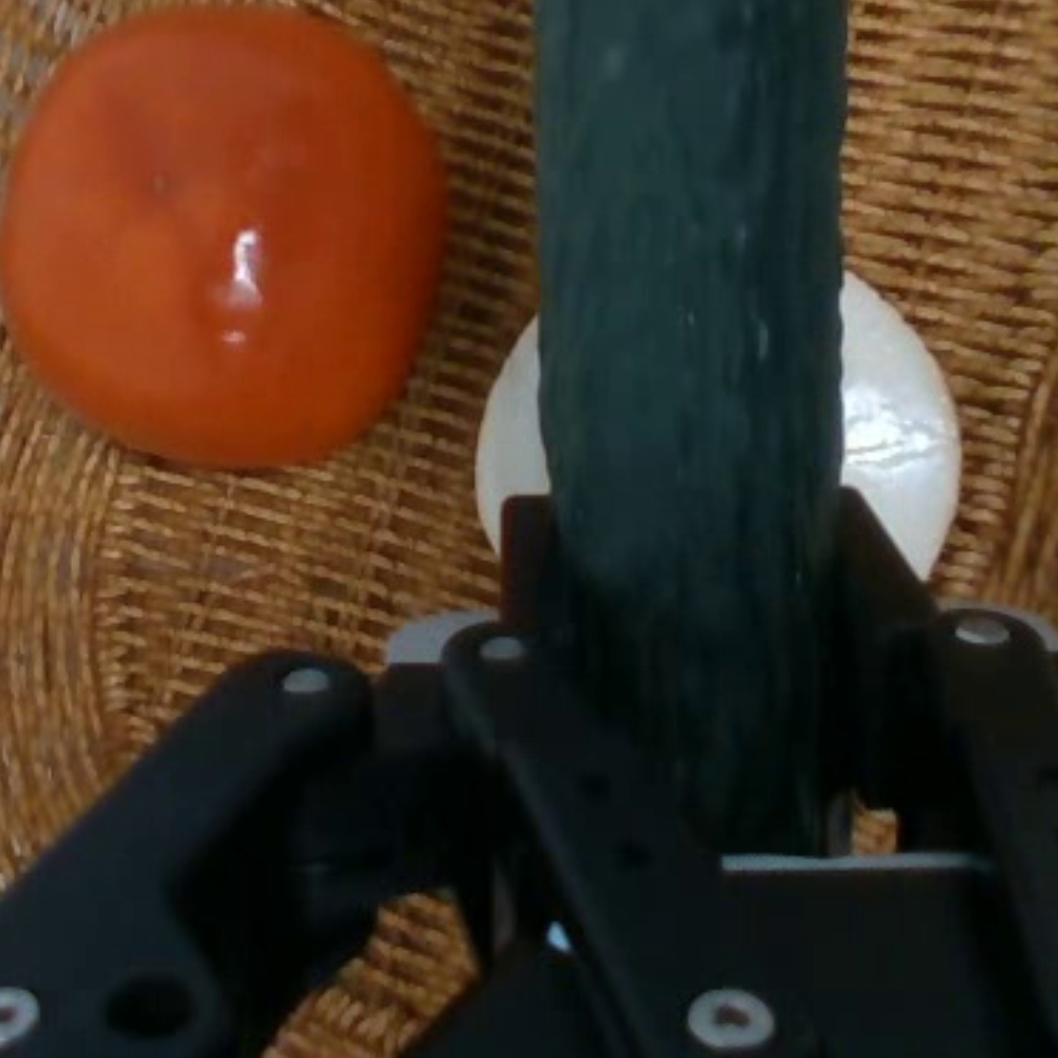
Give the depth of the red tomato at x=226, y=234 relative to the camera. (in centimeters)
The red tomato at x=226, y=234 sits about 29.7 centimeters away.
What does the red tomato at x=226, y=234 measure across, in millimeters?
81 millimeters wide.
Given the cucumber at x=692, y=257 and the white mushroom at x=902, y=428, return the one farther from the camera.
The white mushroom lies farther out.
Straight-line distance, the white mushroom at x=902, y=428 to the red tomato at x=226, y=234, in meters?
Close to 0.118 meters.
